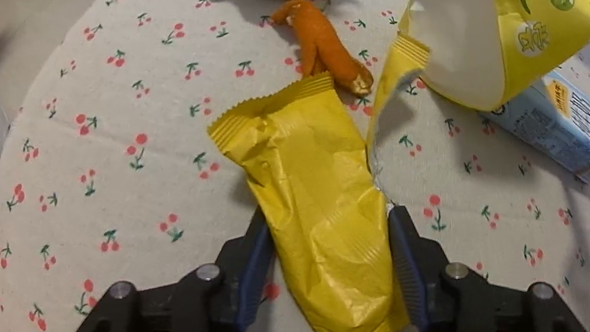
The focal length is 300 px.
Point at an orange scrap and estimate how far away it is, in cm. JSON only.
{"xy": [323, 51], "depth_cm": 15.1}
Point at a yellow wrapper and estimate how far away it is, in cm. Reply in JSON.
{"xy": [298, 147], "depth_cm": 12.2}
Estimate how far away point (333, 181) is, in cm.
12.2
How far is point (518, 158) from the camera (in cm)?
17.1
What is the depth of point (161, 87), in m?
0.145
